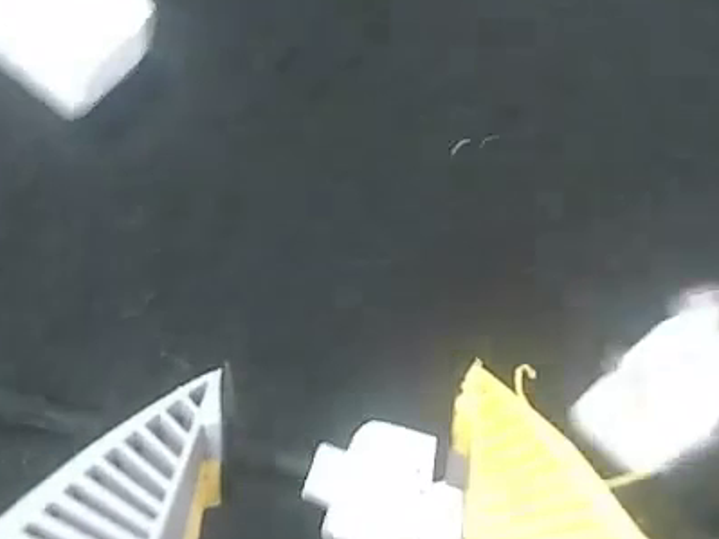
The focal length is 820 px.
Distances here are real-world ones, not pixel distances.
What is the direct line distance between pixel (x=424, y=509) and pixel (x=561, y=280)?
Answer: 0.089 m
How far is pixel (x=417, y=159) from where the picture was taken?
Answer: 0.245 m
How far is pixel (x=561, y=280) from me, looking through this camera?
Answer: 0.243 m
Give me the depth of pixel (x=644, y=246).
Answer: 0.257 m
